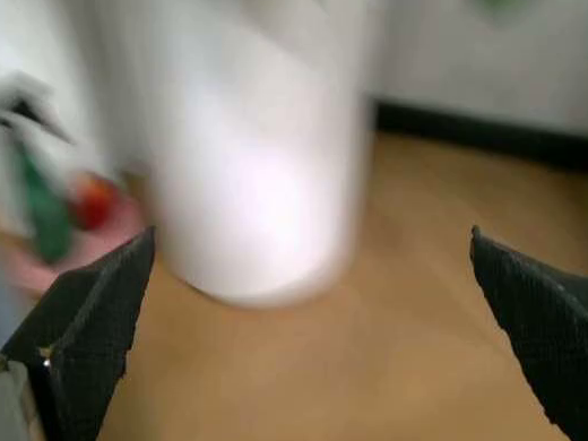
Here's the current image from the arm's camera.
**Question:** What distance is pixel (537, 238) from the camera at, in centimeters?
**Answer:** About 62.6 centimeters

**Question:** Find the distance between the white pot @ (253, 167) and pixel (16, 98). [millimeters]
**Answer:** About 356 millimeters

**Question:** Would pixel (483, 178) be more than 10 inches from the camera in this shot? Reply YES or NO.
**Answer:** YES

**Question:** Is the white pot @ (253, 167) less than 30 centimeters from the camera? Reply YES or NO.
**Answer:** NO

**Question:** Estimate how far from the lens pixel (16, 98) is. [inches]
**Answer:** About 19.5 inches

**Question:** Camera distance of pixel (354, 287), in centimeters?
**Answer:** About 55.6 centimeters

